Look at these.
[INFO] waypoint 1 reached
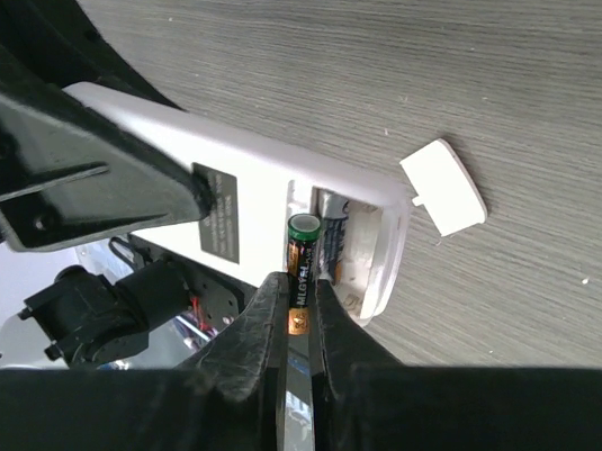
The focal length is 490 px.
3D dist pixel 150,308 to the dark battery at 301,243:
384 mm
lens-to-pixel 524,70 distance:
211 mm
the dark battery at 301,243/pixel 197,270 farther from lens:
pixel 197,270
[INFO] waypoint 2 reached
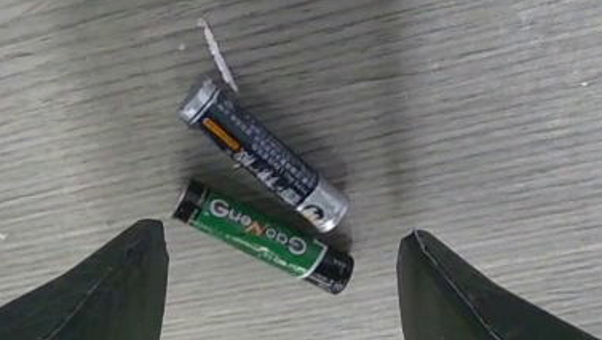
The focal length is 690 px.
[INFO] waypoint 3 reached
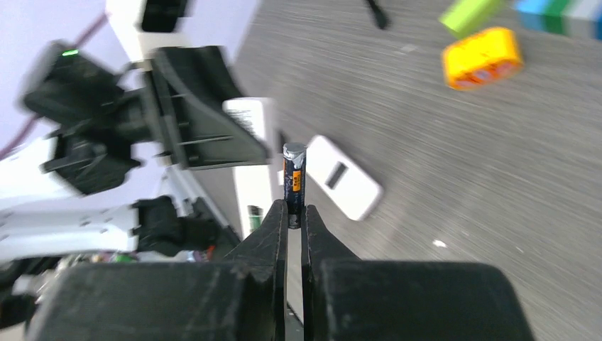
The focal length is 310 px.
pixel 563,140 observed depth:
260 mm
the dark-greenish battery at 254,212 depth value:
271 mm
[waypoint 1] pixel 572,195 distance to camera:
218 mm
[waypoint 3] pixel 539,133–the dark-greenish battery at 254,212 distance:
264 mm
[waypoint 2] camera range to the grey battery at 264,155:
147 mm
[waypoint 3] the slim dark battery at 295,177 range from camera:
125 mm
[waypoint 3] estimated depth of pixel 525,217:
267 mm
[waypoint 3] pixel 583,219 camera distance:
241 mm
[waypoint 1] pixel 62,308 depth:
429 mm
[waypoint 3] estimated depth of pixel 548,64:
279 mm
